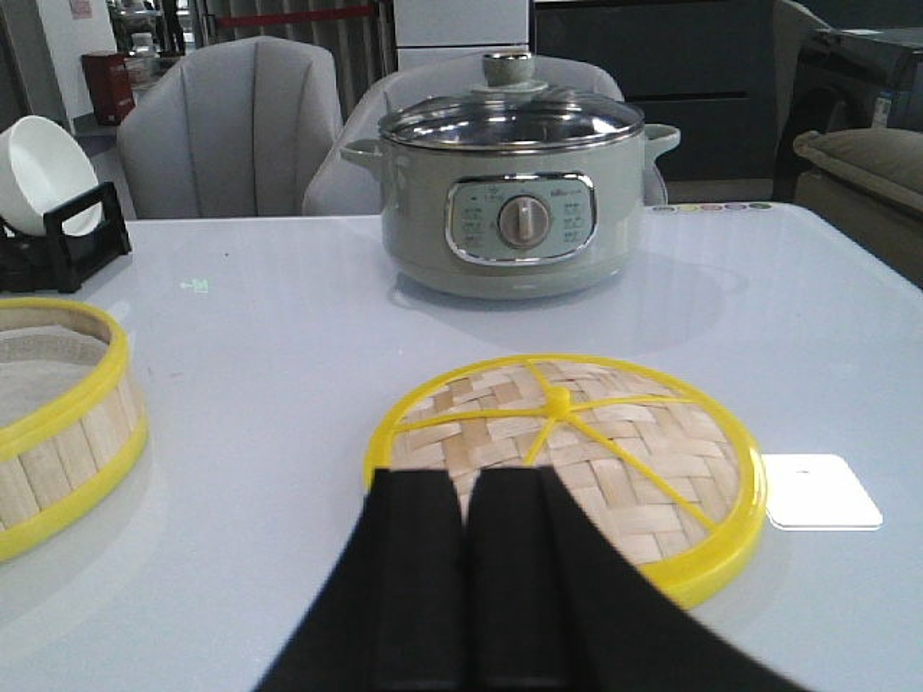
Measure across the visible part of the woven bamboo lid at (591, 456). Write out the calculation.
Physical size ≈ 21.5 cm
Opposite edges: (418, 388), (760, 524)
Apparent size = √((760 - 418)² + (524 - 388)²) = 368 px
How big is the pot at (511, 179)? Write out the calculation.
Physical size ≈ 25.6 cm
Opposite edges: (381, 121), (634, 247)
Apparent size = √((634 - 381)² + (247 - 121)²) = 283 px
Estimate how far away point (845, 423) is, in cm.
44.6
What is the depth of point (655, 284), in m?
0.654
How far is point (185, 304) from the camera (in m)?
0.651
